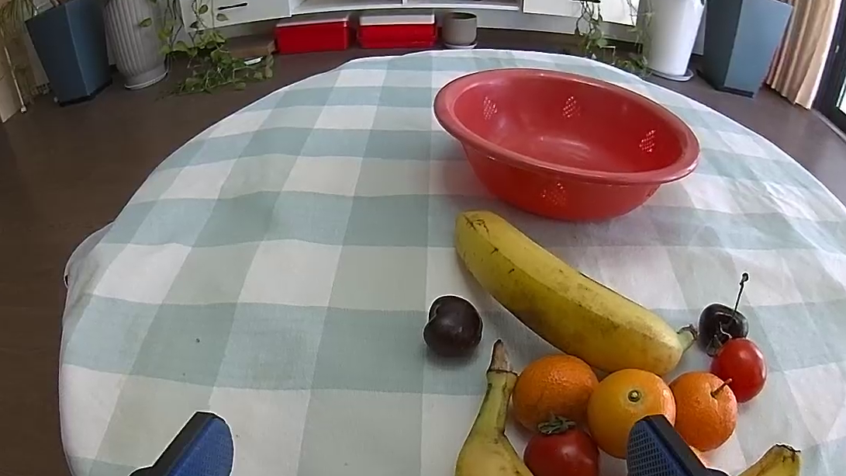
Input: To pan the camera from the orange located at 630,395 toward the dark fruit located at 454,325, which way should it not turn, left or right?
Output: right
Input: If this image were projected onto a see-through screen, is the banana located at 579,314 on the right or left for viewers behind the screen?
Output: left
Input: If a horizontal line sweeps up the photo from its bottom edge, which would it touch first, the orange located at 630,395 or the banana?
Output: the orange
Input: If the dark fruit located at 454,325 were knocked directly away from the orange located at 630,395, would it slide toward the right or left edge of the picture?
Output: left
